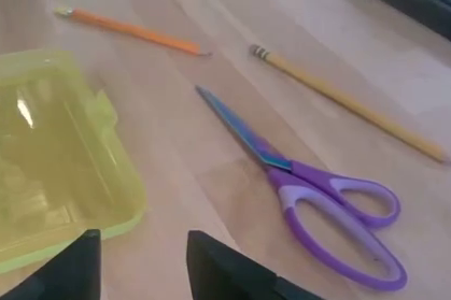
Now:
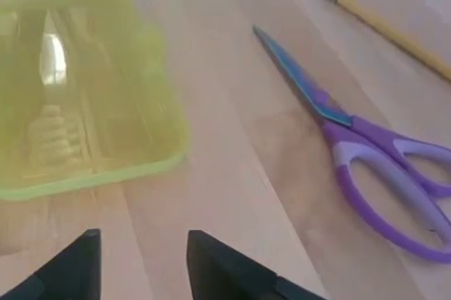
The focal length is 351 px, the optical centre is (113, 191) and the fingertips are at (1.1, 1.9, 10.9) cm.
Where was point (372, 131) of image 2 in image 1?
[310, 173]
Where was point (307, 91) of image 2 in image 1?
[249, 142]
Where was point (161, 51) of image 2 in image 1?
[114, 117]
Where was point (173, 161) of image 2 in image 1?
[136, 220]
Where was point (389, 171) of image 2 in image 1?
[330, 209]
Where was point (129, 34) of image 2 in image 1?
[84, 104]
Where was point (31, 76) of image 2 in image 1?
out of view
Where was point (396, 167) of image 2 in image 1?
[335, 204]
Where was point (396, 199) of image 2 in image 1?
[341, 234]
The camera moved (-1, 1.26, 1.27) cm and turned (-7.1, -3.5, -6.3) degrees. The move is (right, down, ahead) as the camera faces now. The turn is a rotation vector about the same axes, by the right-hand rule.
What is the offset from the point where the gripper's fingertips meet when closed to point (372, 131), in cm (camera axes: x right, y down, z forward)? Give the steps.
In image 1: (310, 173)
Lens distortion: small, but the parallax is too slight for a reliable depth
Estimated depth ≈ 22.5 cm
Right of the camera ≈ 16.9 cm
Down from the camera ≈ -3.9 cm
From the fingertips = (right, down, depth) − fingertips = (16.9, -3.9, 22.5) − (1.1, 1.9, 10.9) = (15.8, -5.8, 11.6) cm
Between the fingers? no
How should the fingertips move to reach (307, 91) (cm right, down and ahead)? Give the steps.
In image 1: (249, 142)
Lens distortion: small
With the camera's turn undone = (249, 142) rotated by (7.1, 3.5, 6.3) degrees = (285, 112)
Disparity in x = 285 − 307 = -22 px
Pixels from centre = 285 − 113 = 172 px
Depth = (focal length × move right − pixels from centre × move ahead) / disparity = (351 × (-1) − 172 × 1.27) / (-22) = (-351 − 218.44) / (-22) = -569.44 / (-22) = 25.9 cm
Right of the camera ≈ 14.5 cm
Down from the camera ≈ -7.4 cm
From the fingertips = (right, down, depth) − fingertips = (14.5, -7.4, 25.9) − (1.1, 1.9, 10.9) = (13.4, -9.3, 15.0) cm
Between the fingers? no
